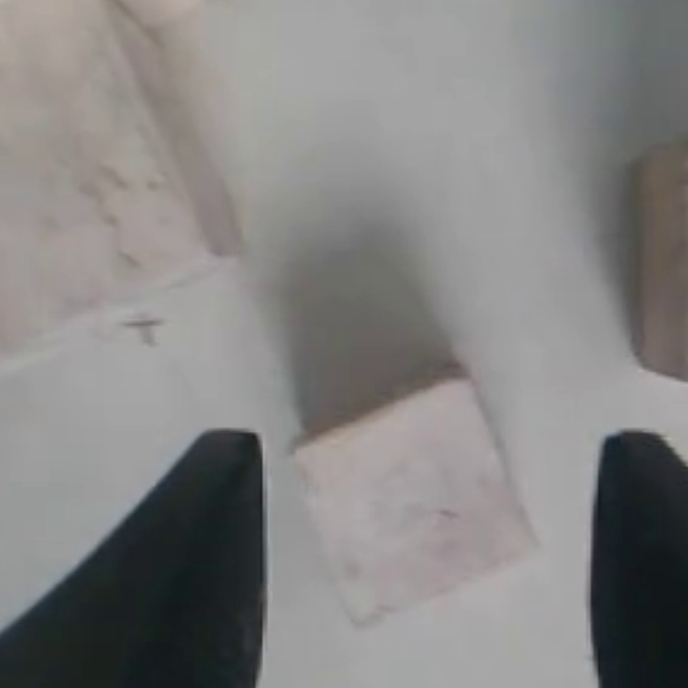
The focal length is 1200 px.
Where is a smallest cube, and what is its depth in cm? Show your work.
Position in the image: (416, 492)
Edges: (374, 412), (447, 592)
Apparent size = sqrt((447 - 374)^2 + (592 - 412)^2) = 194 px
Actual size ≈ 3.7 cm
Depth = focal length * actual size / apparent size = 1200 * 3.7 / 194 = 22.9 cm
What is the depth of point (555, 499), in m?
0.275
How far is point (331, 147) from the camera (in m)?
0.281
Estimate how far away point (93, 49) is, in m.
0.222
